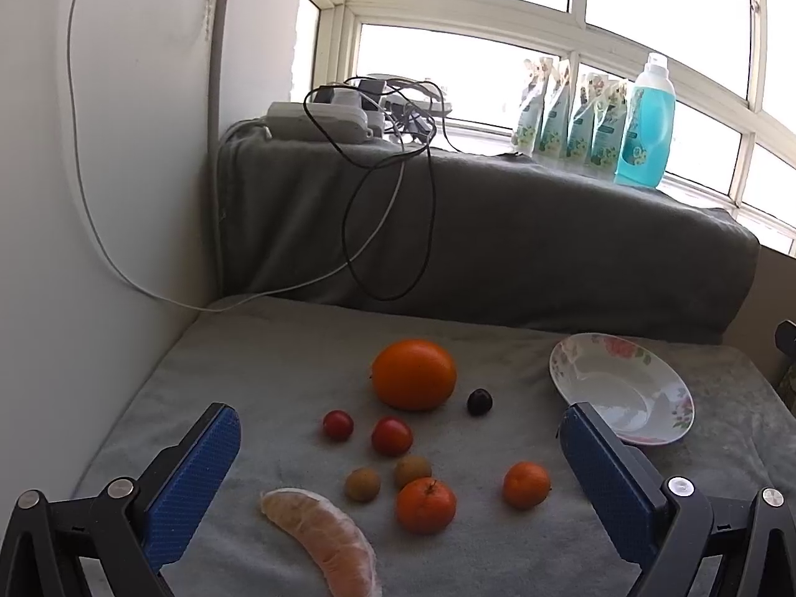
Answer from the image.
Input: What gripper opening do I need for the orange seen at <413, 374>? Tell me briefly.
Output: Maybe 0.075 meters.
Input: Estimate the camera's range to the white power strip seen at <347, 126>. Tell me briefly.
Output: Roughly 0.419 meters.
Input: If I drew a straight line from the orange seen at <413, 374> to the white power strip seen at <347, 126>, how long would it be? Answer in a sentence.
Output: That's roughly 0.293 meters.
